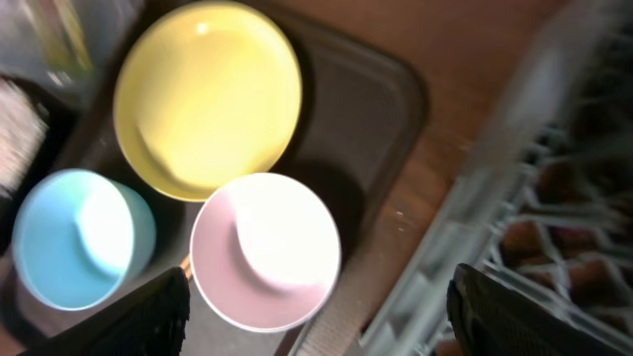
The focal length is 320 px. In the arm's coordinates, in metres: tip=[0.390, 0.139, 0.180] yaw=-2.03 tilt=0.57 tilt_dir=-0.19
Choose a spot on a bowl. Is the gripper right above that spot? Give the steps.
Bowl: pixel (264, 248)
Spot straight below the gripper: (351, 242)
Error right in the picture ≈ -0.078 m
Error up in the picture ≈ -0.007 m
Picture right, in the arm's axes = (cos(yaw), sin(yaw)) = (cos(-2.03), sin(-2.03)) = (-0.443, -0.896)
Picture up, in the arm's axes = (-sin(yaw), cos(yaw)) = (0.896, -0.443)
Move = error right × picture right + error up × picture up = -0.078 × (-0.443, -0.896) + (-0.007) × (0.896, -0.443) = (0.028, 0.073) m
Goal = tip + move = (0.390, 0.139) + (0.028, 0.073) = (0.418, 0.212) m
Length of the move = √(0.028² + 0.073²) = 0.078 m
Lined up (within 0.02 m)? 0.078 ≥ 0.02, so no
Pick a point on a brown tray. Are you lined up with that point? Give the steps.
Brown tray: pixel (363, 109)
Spot straight below the gripper: (351, 242)
Error right in the picture ≈ 0.012 m
Error up in the picture ≈ 0.118 m
Picture right, in the arm's axes = (cos(yaw), sin(yaw)) = (cos(-2.03), sin(-2.03)) = (-0.443, -0.896)
Picture up, in the arm's axes = (-sin(yaw), cos(yaw)) = (0.896, -0.443)
Move = error right × picture right + error up × picture up = 0.012 × (-0.443, -0.896) + 0.118 × (0.896, -0.443) = (0.100, -0.063) m
Goal = tip + move = (0.390, 0.139) + (0.100, -0.063) = (0.490, 0.076) m
Length of the move = √(0.100² + (-0.063)²) = 0.118 m
Lined up (within 0.02 m)? 0.118 ≥ 0.02, so no
